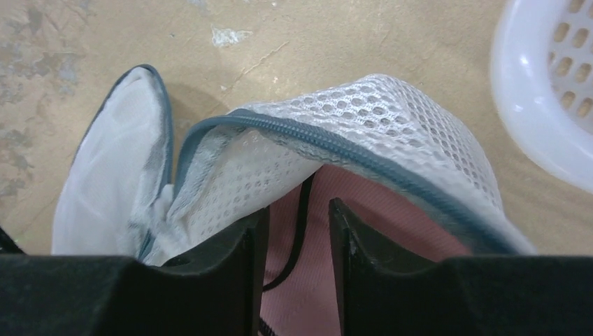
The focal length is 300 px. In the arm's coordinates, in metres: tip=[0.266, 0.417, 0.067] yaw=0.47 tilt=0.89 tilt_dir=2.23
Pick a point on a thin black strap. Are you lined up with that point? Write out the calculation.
Thin black strap: pixel (302, 211)
Spot straight below the gripper: (309, 198)
Gap right in the picture ≈ -0.005 m
Gap up in the picture ≈ -0.007 m
Picture right, in the arm's axes = (cos(yaw), sin(yaw)) = (cos(0.47), sin(0.47)) = (0.892, 0.453)
Picture up, in the arm's axes = (-sin(yaw), cos(yaw)) = (-0.453, 0.892)
Move = gap right · picture right + gap up · picture up = -0.005 · (0.892, 0.453) + (-0.007) · (-0.453, 0.892) = (-0.001, -0.009) m
Goal = tip + move = (0.266, 0.417) + (-0.001, -0.009) = (0.265, 0.408) m
Length of the move = √((-0.001)² + (-0.009)²) = 0.009 m
Lined up (within 0.02 m)? 0.009 < 0.02, so yes
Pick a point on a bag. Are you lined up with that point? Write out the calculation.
Bag: pixel (364, 113)
Spot straight below the gripper: (309, 198)
Gap right in the picture ≈ 0.032 m
Gap up in the picture ≈ 0.037 m
Picture right, in the arm's axes = (cos(yaw), sin(yaw)) = (cos(0.47), sin(0.47)) = (0.892, 0.453)
Picture up, in the arm's axes = (-sin(yaw), cos(yaw)) = (-0.453, 0.892)
Move = gap right · picture right + gap up · picture up = 0.032 · (0.892, 0.453) + 0.037 · (-0.453, 0.892) = (0.012, 0.048) m
Goal = tip + move = (0.266, 0.417) + (0.012, 0.048) = (0.278, 0.465) m
Length of the move = √(0.012² + 0.048²) = 0.049 m
Lined up (within 0.02 m)? 0.049 ≥ 0.02, so no
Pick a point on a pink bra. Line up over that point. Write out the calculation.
Pink bra: pixel (391, 211)
Spot straight below the gripper: (309, 198)
Gap right in the picture ≈ 0.046 m
Gap up in the picture ≈ -0.007 m
Picture right, in the arm's axes = (cos(yaw), sin(yaw)) = (cos(0.47), sin(0.47)) = (0.892, 0.453)
Picture up, in the arm's axes = (-sin(yaw), cos(yaw)) = (-0.453, 0.892)
Move = gap right · picture right + gap up · picture up = 0.046 · (0.892, 0.453) + (-0.007) · (-0.453, 0.892) = (0.044, 0.015) m
Goal = tip + move = (0.266, 0.417) + (0.044, 0.015) = (0.310, 0.432) m
Length of the move = √(0.044² + 0.015²) = 0.046 m
Lined up before the move (within 0.02 m)? 0.046 ≥ 0.02, so no
